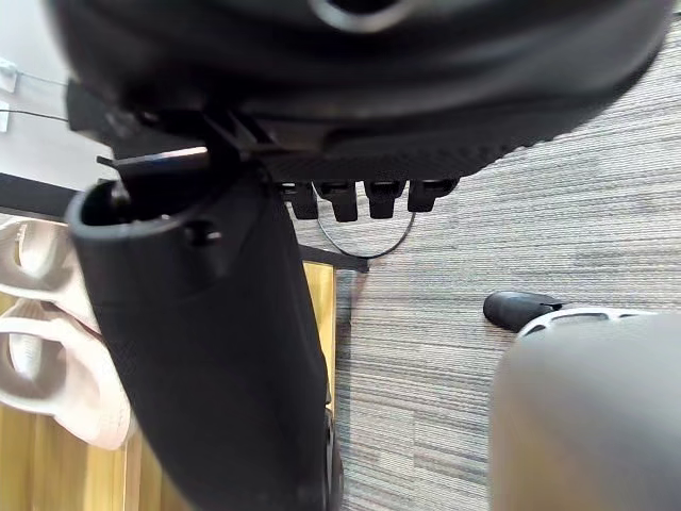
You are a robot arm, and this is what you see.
- Depth estimate for pixel (420, 433), please. (in mm) Digits only.
= 585
- At what distance from the camera does pixel (463, 212) appear, in mm? Digits only.
= 588
- Estimate how far from the lens pixel (547, 149) is. (in mm) Digits only.
= 530
- How far does pixel (537, 196) lie from the point of view of this shot, in mm? Digits only.
= 530
- Using depth, how far is pixel (537, 196) from pixel (80, 378), in mm? Digits only.
= 642
- Which is closer to where the photo was taken from, pixel (595, 327) or pixel (80, 378)?
= pixel (595, 327)
- Depth reading at pixel (498, 201), in mm? Digits only.
= 559
- What's the length of the vector from pixel (463, 212) to pixel (498, 201), in mm? Digits only.
= 60
